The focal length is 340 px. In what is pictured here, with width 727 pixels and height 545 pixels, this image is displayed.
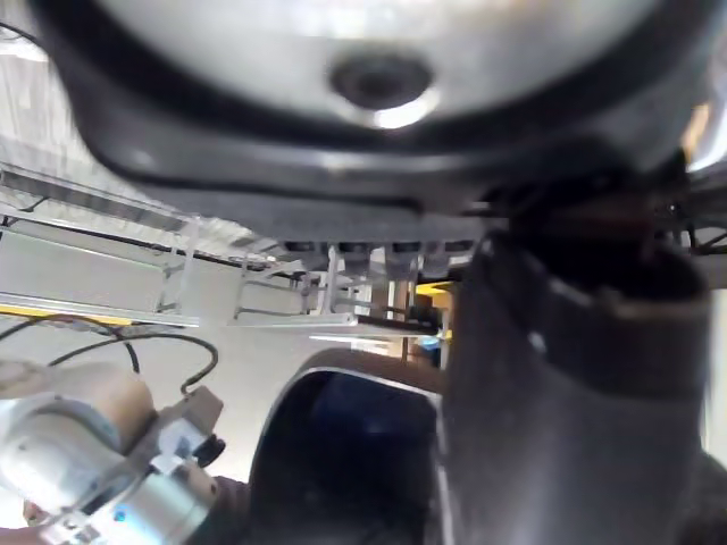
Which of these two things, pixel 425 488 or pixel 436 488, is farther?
pixel 425 488

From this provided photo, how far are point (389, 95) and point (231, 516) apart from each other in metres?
0.228

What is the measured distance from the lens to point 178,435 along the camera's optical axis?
0.555 feet

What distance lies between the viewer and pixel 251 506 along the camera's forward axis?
18.9cm

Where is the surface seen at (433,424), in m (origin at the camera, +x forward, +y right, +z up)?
(0.184, 0.030, -0.072)

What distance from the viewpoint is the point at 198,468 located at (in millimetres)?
187

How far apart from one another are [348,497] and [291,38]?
21.0 centimetres

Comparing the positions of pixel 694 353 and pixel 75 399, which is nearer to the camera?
pixel 694 353

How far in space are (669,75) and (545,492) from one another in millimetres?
57

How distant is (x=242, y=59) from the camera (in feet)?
0.129

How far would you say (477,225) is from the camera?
6.1 centimetres

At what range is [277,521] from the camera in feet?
0.614

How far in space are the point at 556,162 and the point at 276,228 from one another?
5.1 centimetres

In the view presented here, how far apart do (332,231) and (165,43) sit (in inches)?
1.57

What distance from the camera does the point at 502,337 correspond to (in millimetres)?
53

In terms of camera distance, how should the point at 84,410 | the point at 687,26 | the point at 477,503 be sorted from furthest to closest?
the point at 84,410 > the point at 477,503 > the point at 687,26

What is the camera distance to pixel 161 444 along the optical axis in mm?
167

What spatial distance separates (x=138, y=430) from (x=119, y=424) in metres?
0.012

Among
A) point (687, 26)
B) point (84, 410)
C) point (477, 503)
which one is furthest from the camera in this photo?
point (84, 410)

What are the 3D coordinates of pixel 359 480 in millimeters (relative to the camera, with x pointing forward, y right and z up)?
(194, -11, -108)

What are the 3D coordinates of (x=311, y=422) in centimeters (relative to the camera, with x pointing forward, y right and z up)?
(18.8, -3.7, -7.3)

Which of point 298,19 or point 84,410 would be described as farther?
point 84,410

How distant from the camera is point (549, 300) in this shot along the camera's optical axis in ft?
0.152
